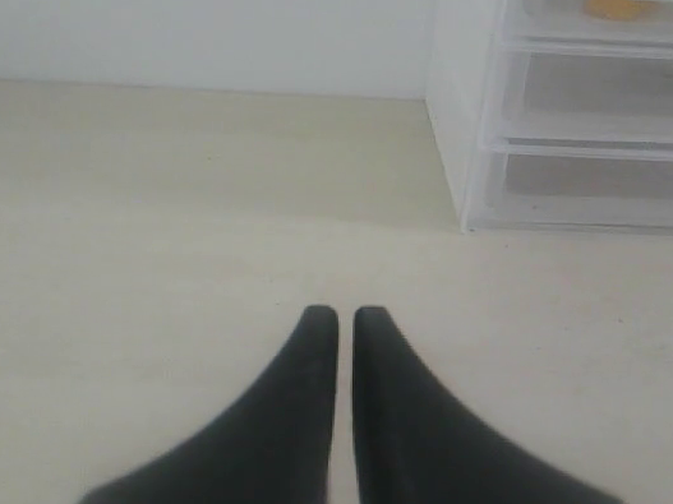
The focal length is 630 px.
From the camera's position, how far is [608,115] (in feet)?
1.448

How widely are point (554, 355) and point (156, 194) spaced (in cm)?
33.0

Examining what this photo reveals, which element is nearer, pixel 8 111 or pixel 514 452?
pixel 514 452

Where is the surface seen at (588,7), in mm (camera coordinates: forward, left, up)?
(394, -162, 158)

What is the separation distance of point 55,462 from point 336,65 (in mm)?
475

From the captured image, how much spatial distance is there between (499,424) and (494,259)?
0.483ft

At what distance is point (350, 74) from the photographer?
0.668 metres

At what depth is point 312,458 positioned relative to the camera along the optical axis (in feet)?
0.224

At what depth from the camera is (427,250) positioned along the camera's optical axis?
0.467 m

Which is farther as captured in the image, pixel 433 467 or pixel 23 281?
pixel 23 281

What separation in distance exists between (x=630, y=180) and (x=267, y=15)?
384 mm

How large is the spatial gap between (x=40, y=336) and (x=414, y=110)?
0.431 meters

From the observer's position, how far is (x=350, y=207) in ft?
1.678

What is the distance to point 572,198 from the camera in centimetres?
47.7

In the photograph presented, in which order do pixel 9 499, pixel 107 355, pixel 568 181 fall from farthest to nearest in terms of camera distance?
1. pixel 568 181
2. pixel 107 355
3. pixel 9 499

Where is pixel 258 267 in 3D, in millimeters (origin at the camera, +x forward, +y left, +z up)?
(448, 55, -11)

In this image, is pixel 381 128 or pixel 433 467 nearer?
pixel 433 467

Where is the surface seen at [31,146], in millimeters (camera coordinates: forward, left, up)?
(582, 279, 97)

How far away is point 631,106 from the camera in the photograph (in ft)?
1.429

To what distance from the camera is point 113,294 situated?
422 mm

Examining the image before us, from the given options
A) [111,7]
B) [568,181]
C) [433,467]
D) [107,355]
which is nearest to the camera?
[433,467]

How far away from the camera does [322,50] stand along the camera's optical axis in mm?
653

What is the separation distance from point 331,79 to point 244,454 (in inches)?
25.19
